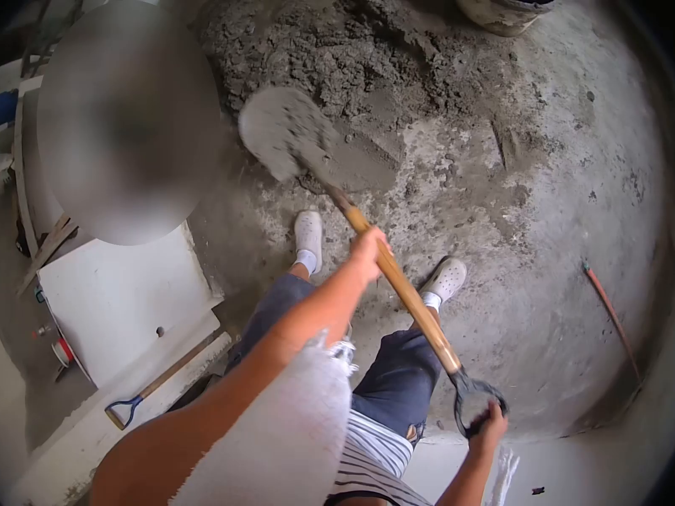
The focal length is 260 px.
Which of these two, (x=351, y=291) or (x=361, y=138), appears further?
(x=361, y=138)

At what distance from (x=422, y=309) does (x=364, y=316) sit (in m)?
0.66

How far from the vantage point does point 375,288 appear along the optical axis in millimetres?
1058

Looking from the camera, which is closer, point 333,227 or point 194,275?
point 333,227

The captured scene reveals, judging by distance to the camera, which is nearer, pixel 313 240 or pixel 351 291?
pixel 351 291

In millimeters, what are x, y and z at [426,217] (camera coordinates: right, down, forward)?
(309, -125, 861)

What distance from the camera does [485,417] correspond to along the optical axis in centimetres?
39.9

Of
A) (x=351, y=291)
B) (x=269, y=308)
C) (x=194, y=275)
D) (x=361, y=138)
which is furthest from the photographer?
(x=194, y=275)

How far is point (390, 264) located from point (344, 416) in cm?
39.2

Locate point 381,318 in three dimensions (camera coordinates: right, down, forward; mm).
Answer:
(194, 283, 1091)

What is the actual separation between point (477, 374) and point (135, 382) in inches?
66.76

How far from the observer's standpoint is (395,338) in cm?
70.1

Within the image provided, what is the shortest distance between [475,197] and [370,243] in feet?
1.67

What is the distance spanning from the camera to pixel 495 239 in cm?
79.6

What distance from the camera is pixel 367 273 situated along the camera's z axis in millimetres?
478

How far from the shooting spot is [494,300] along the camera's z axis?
872 millimetres

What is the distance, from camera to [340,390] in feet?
0.51

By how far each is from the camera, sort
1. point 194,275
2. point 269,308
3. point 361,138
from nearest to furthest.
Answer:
point 269,308, point 361,138, point 194,275

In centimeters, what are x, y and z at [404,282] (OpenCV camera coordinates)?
(13.4, 5.7, 50.1)

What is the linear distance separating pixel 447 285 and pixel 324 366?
79.8cm

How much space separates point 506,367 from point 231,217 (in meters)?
1.54

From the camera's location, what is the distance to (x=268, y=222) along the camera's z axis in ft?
3.64

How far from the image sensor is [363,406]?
1.452 feet
